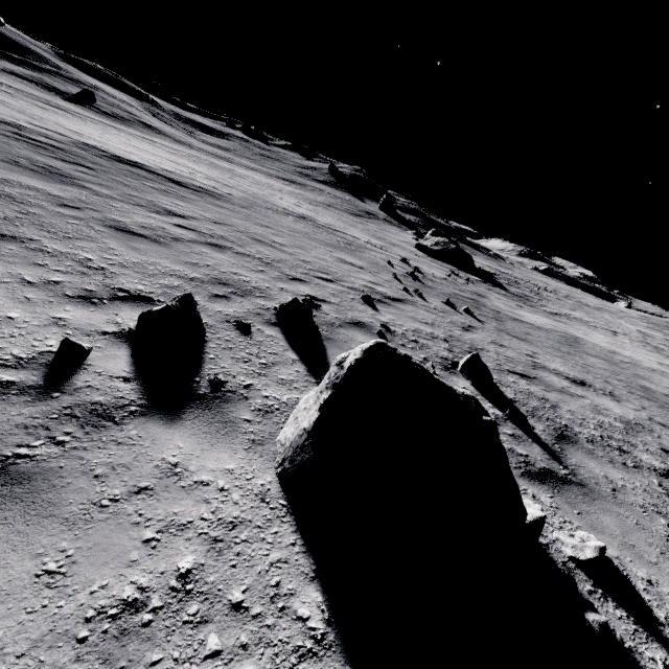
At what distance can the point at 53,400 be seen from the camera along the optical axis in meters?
2.58

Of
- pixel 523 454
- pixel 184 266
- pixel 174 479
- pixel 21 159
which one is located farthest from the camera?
pixel 21 159

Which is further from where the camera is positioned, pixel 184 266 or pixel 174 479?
pixel 184 266

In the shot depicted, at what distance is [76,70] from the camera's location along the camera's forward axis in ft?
188

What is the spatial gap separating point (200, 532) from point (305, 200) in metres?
35.8

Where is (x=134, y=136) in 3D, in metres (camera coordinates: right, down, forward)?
(-15.16, -15.00, 25.33)

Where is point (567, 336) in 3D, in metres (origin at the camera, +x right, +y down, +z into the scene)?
(11.19, 0.08, 16.09)

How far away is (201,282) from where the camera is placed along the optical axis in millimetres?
5801

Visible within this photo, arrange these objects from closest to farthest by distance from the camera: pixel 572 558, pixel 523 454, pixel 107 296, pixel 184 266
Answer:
pixel 572 558 < pixel 107 296 < pixel 523 454 < pixel 184 266

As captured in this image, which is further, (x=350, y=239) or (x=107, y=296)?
(x=350, y=239)

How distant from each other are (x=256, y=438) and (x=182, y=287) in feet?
10.9

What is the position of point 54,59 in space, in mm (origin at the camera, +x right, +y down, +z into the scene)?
(-46133, -45443, 55188)

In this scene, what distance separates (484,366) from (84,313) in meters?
6.06

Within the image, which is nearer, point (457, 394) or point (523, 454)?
point (457, 394)

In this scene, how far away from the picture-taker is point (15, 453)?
2.12 m

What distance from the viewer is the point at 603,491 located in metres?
4.51

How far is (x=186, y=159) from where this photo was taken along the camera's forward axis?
24.5 m

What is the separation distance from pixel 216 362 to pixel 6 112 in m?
18.6

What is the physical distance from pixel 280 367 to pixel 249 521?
2.17 meters

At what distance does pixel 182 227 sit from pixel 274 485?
777 cm

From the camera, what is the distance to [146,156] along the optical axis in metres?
18.0

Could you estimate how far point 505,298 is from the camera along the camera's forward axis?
22.6 meters

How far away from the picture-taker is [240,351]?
4270 mm
